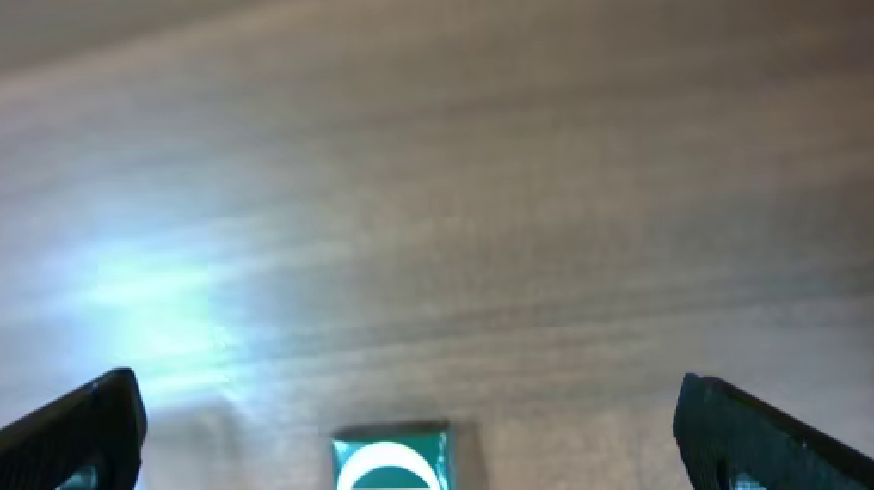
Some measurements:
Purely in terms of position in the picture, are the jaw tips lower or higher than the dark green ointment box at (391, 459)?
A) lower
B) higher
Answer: B
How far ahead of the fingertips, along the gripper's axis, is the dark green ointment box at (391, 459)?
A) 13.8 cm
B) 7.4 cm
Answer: A
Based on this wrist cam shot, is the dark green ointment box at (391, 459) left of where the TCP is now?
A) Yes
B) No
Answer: A
